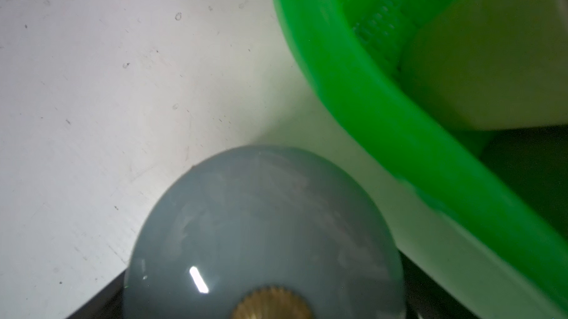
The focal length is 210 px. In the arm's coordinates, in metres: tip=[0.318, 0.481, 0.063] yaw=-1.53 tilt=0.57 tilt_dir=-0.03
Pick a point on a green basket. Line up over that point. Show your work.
Green basket: pixel (337, 1)
Going straight down, the gripper lands at: (268, 220)
Offset right in the picture ≈ 0.013 m
Offset up in the picture ≈ 0.077 m
Picture right, in the arm's axes = (cos(yaw), sin(yaw)) = (cos(-1.53), sin(-1.53)) = (0.041, -0.999)
Picture up, in the arm's axes = (-sin(yaw), cos(yaw)) = (0.999, 0.041)
Move = offset right · picture right + offset up · picture up = 0.013 · (0.041, -0.999) + 0.077 · (0.999, 0.041) = (0.077, -0.010) m
Target = tip + move = (0.318, 0.481) + (0.077, -0.010) = (0.395, 0.471) m
Distance to move = √(0.077² + (-0.010)²) = 0.078 m
Lined up already (within 0.02 m)? 0.078 ≥ 0.02, so no
